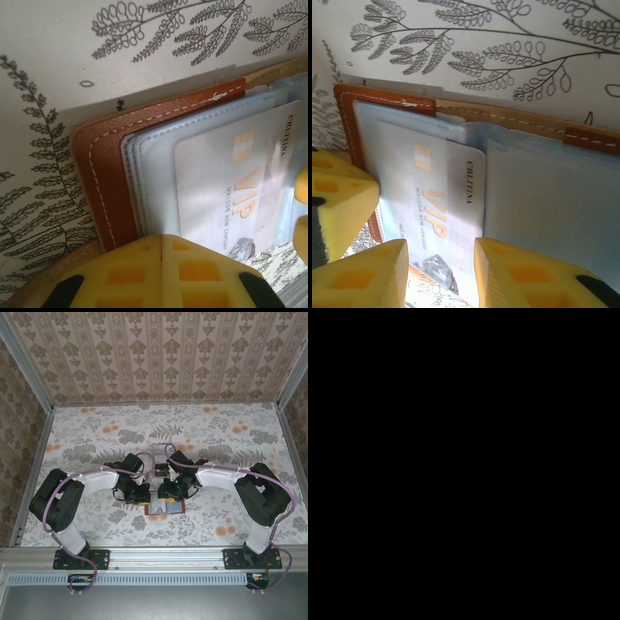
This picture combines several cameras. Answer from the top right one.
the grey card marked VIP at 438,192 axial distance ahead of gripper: 1.8 cm
